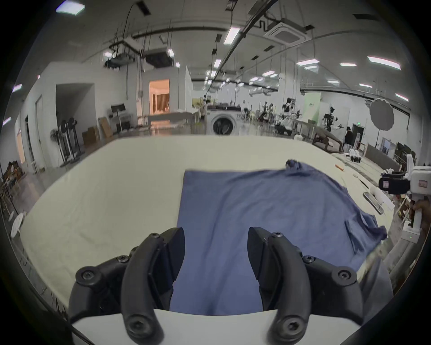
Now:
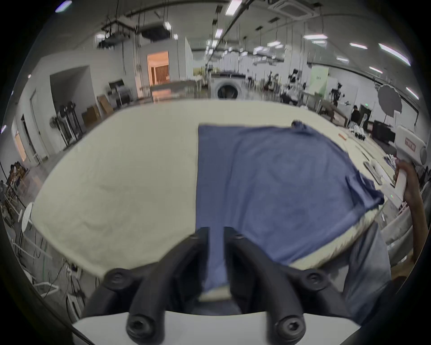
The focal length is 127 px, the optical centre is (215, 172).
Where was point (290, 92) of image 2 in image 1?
[284, 122]
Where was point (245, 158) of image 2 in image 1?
[231, 215]
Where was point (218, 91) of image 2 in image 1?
[214, 124]
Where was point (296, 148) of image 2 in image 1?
[290, 194]
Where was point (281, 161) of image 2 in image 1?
[272, 216]
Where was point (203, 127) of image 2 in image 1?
[190, 173]
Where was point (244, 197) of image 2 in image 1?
[224, 266]
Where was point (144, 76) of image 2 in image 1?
[145, 103]
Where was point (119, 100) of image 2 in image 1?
[119, 125]
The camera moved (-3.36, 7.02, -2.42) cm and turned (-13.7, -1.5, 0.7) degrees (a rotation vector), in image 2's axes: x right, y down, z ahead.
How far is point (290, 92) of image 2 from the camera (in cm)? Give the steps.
Same point in image 1: (284, 122)
Lens distortion: too large to triangulate
Depth by eye ≈ 380.7 cm
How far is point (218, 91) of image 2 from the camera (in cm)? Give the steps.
Same point in image 1: (214, 124)
Lens distortion: too large to triangulate
Depth by eye ≈ 187.3 cm
